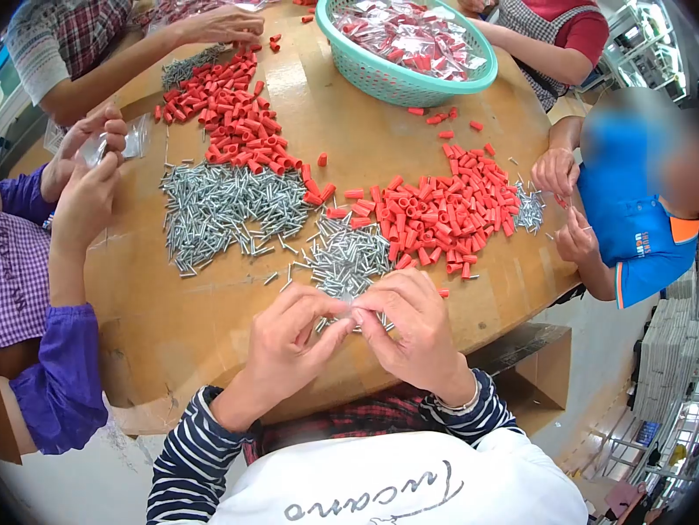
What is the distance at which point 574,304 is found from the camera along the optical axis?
4.027 feet

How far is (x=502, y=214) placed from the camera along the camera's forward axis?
14.19 inches

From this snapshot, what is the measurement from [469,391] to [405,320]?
134 millimetres

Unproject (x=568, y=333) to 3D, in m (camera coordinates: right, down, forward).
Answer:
(0.777, 0.256, 0.693)

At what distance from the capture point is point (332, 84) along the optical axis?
13.35 inches

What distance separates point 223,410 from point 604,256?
2.409 feet

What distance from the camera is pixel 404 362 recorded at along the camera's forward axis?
21.8cm

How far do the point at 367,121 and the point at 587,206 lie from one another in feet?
1.708

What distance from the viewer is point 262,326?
208 millimetres

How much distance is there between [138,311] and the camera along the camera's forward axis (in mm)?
262

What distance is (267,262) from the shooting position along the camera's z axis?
30.1 centimetres

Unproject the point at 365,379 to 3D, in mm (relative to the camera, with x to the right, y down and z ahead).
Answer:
(19, 143, 307)

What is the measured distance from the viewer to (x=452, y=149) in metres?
0.355

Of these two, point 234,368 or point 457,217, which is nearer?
point 234,368

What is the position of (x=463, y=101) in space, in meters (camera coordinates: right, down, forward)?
(0.198, -0.279, 0.376)

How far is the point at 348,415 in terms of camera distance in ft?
1.024

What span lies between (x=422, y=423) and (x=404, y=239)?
26.6 centimetres

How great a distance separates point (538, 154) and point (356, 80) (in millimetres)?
383

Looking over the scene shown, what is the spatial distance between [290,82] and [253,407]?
415mm
